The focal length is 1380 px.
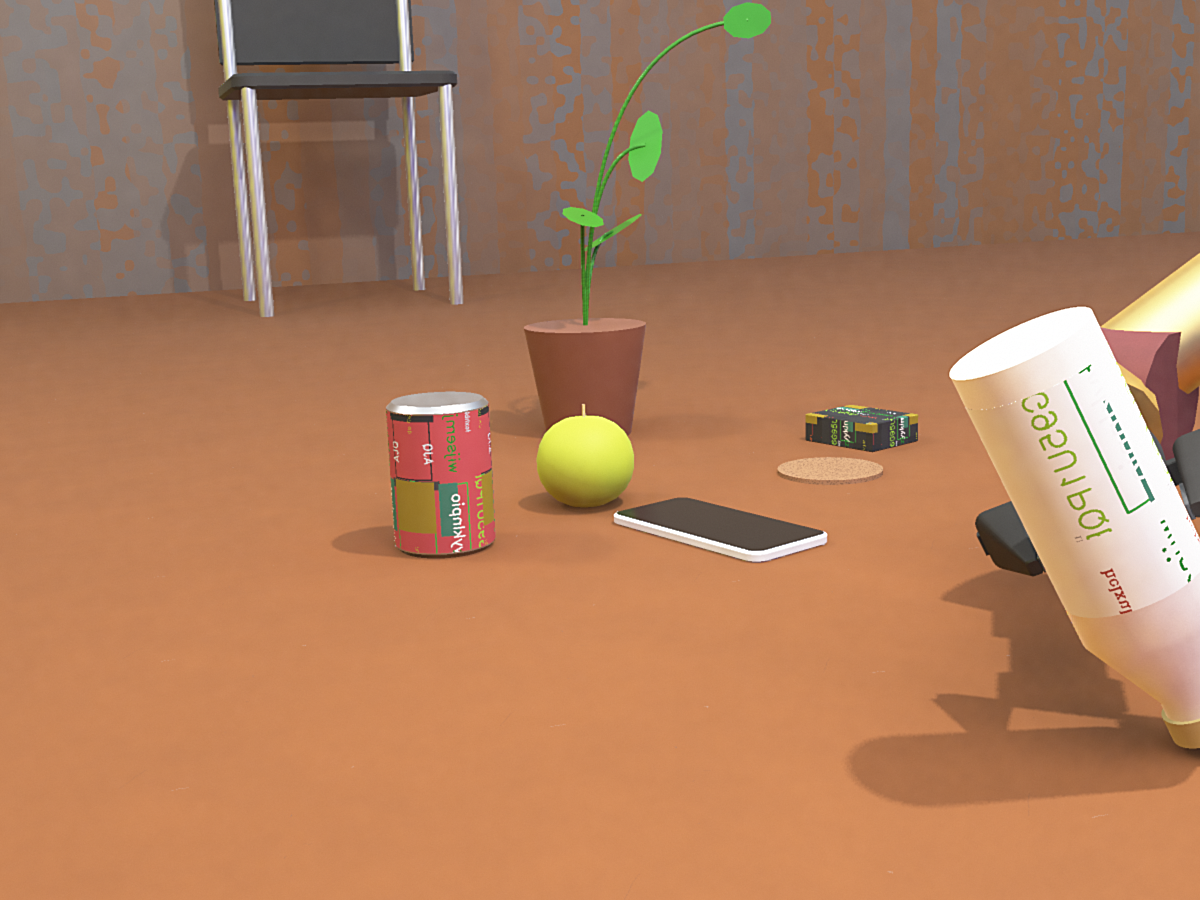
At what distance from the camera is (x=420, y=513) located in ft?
3.208

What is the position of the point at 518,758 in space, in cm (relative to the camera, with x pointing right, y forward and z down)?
(-3.8, 65.0, 14.6)

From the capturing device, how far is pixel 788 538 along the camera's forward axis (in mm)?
977

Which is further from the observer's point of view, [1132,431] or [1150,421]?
[1150,421]

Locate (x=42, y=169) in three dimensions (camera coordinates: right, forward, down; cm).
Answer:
(-128.2, 316.8, -64.5)

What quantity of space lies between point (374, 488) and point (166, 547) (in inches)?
8.53

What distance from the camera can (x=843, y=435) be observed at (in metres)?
1.310

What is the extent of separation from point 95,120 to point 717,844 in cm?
303.4

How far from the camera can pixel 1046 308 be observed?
2.379 m

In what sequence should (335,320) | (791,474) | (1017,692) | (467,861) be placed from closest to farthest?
(467,861) < (1017,692) < (791,474) < (335,320)

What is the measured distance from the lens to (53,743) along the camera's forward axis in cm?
68.6

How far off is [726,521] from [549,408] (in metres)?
0.398

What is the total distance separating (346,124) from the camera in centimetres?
336.9

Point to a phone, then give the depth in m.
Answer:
[721,529], 1.007 m

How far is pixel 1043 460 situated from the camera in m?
0.580

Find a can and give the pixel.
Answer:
[441, 474]

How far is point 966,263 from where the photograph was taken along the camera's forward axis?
3.371 meters

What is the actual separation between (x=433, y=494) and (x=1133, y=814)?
0.537 meters

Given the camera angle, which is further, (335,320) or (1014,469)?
(335,320)
